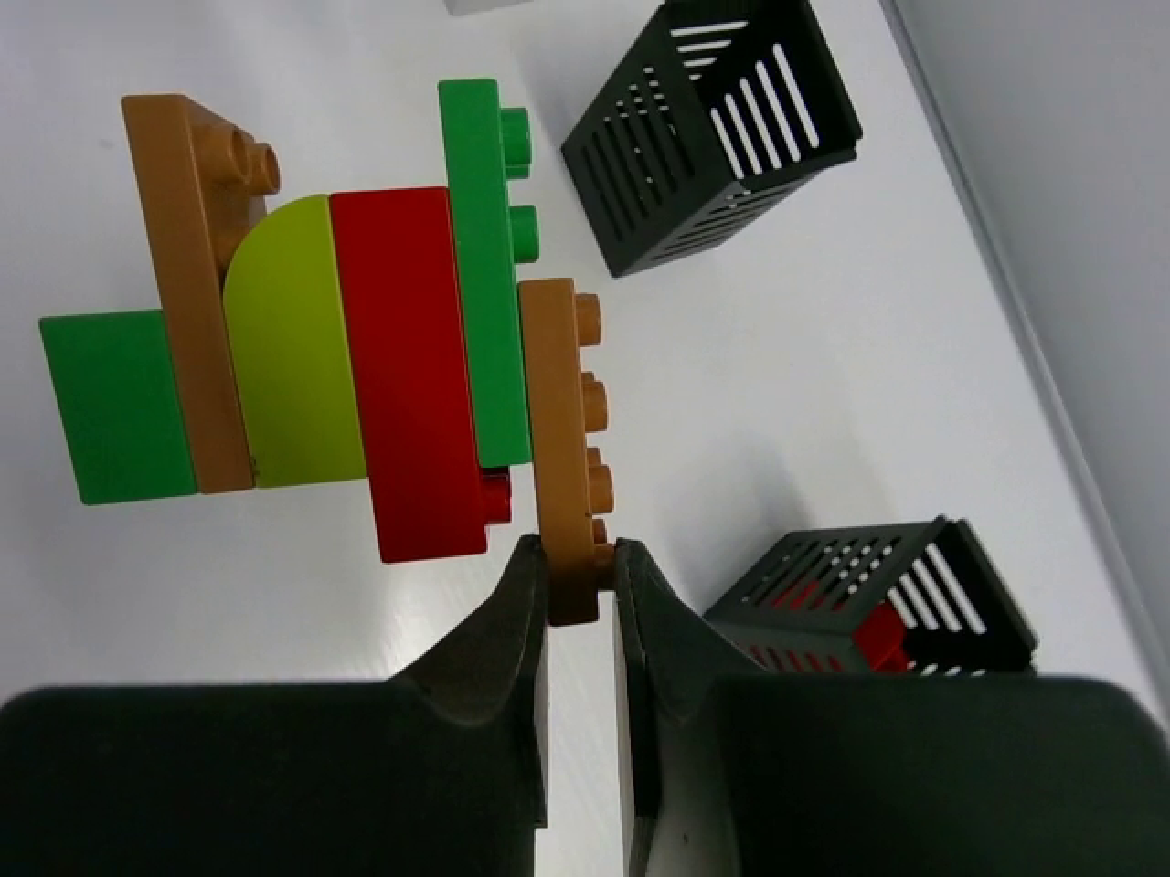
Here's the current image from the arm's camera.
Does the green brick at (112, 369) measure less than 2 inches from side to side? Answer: Yes.
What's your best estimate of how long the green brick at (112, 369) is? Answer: About 1.2 inches.
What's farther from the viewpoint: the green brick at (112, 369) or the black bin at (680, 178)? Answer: The black bin.
